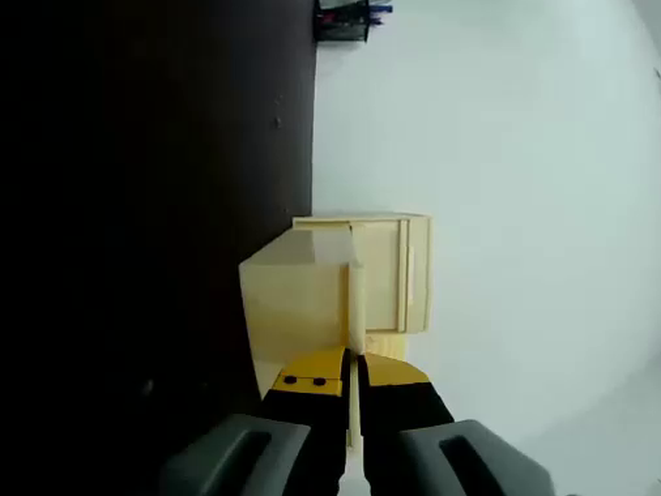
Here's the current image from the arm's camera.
depth to the surface at (500,368): 51.2 cm
range the surface at (246,50) to the surface at (453,73): 49.3 cm
estimated 3D distance, the surface at (477,240) to the surface at (438,58): 38.2 cm
depth reading for the surface at (515,179): 45.6 cm
viewer distance to the surface at (438,58): 43.1 cm
the surface at (485,200) to the surface at (515,179) straight line: 8.9 cm
